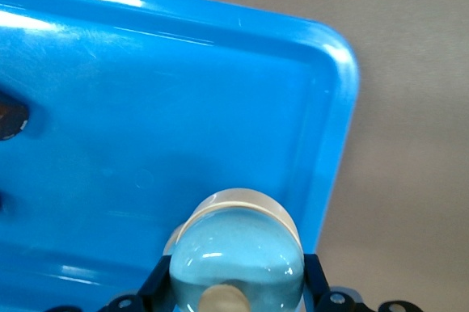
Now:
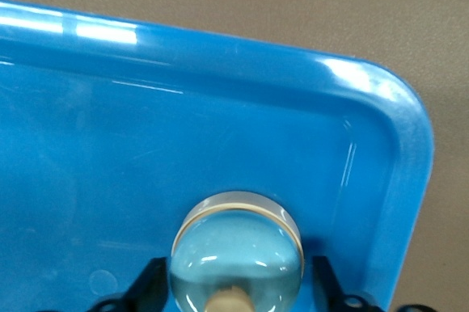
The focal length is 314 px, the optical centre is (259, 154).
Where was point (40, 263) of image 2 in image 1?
[99, 163]
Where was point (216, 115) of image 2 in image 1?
[224, 60]
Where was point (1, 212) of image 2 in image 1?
[74, 126]
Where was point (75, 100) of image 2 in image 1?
[130, 47]
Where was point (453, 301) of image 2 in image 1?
[383, 196]
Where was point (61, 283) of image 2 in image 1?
[113, 178]
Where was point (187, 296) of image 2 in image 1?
moved
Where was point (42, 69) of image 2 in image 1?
[109, 25]
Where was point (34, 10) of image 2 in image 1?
out of view
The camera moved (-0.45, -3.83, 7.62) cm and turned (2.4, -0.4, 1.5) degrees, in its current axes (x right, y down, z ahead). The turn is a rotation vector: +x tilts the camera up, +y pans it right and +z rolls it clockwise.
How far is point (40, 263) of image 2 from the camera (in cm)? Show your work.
Match in image 1: (99, 163)
Lens distortion: small
Corrected for the turn = (99, 163) rotated by (-2.4, 0.4, -1.5) degrees = (102, 180)
Shift in y = 180 - 263 = -83 px
Pixels from centre = 180 - 154 = 26 px
Depth = (focal length × move down - pixels from centre × move ahead) / shift = (314 × (-3.83) - 26 × 7.62) / (-83) = (-1202.62 - 198.12) / (-83) = -1400.74 / (-83) = 16.9 cm
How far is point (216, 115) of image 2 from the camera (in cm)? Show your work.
Match in image 1: (224, 60)
Lens distortion: small
Corrected for the turn = (224, 60) rotated by (-2.4, 0.4, -1.5) degrees = (224, 75)
Shift in y = 75 - 115 = -40 px
Pixels from centre = 75 - 154 = -79 px
Depth = (focal length × move down - pixels from centre × move ahead) / shift = (314 × (-3.83) - (-79) × 7.62) / (-40) = (-1202.62 - (-601.98)) / (-40) = -600.64 / (-40) = 15.0 cm
